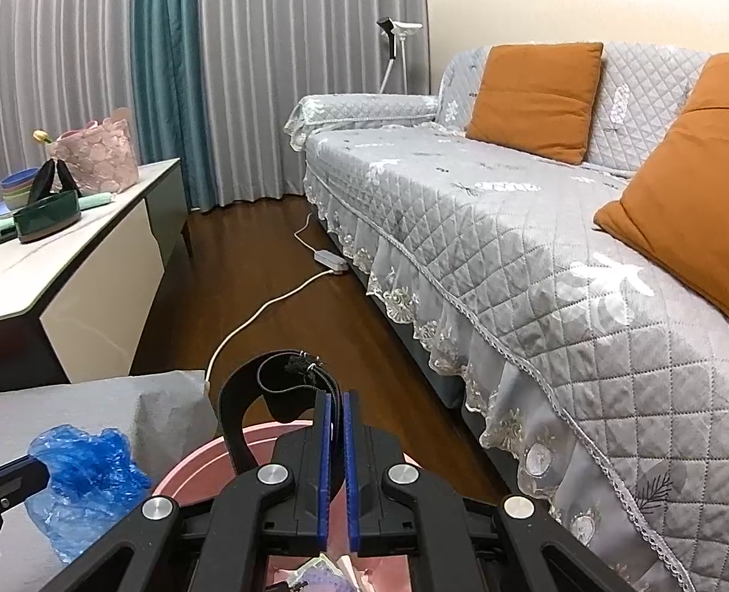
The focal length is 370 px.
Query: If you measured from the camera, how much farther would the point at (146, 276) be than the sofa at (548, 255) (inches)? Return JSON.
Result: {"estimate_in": 14.3}
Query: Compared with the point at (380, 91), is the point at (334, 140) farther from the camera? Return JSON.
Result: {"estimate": false}
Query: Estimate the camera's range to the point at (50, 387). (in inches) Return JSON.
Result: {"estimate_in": 11.5}
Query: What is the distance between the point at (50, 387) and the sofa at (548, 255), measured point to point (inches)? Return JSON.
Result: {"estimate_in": 21.8}
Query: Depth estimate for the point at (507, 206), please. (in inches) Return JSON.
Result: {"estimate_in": 17.6}
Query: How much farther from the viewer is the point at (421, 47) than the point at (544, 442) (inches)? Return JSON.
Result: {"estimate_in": 59.7}
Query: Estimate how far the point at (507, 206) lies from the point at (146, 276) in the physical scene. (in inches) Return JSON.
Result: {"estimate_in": 28.0}
